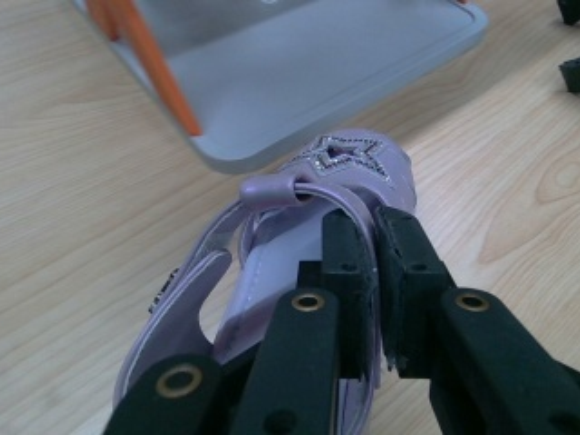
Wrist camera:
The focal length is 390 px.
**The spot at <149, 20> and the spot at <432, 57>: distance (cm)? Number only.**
20.2

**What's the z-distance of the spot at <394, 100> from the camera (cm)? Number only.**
25.4

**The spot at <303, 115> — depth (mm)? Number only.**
235

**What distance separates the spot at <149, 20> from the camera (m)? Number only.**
0.290

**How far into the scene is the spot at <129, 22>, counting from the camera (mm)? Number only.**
198

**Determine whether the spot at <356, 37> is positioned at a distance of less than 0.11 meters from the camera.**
nope

